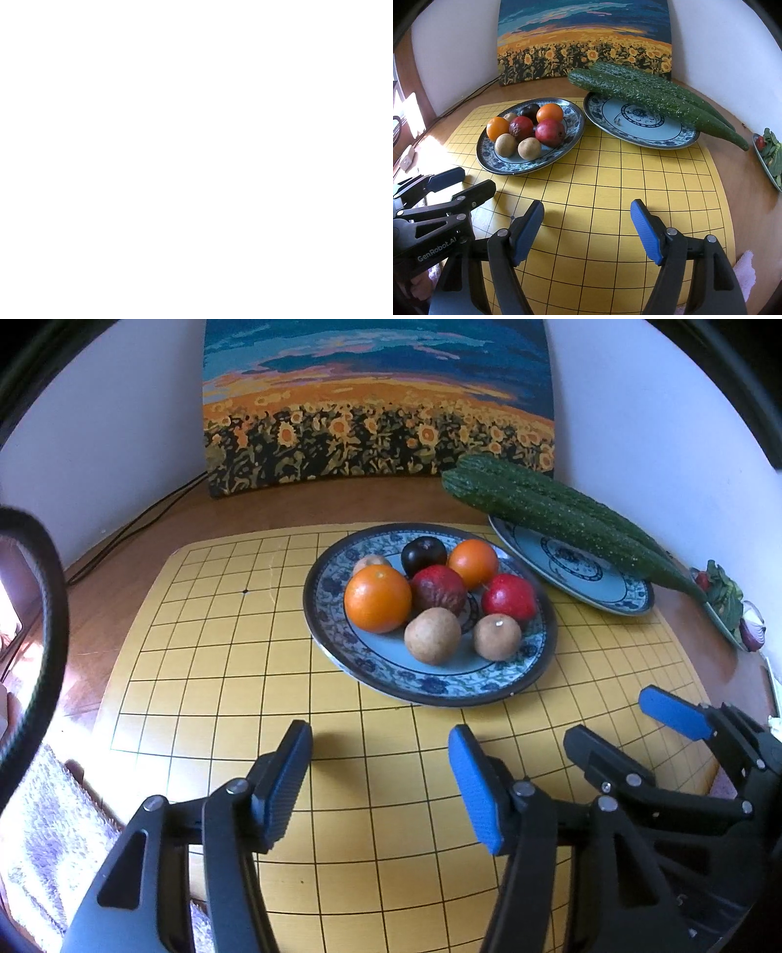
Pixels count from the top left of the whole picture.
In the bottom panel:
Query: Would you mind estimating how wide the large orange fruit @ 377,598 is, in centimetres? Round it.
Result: 3 cm
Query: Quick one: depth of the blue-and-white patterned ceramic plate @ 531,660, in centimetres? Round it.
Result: 14 cm
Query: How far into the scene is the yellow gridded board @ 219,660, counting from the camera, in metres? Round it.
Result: 0.14 m
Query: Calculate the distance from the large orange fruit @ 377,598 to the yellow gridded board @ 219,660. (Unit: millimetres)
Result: 90 mm
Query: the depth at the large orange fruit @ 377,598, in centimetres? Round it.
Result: 13 cm
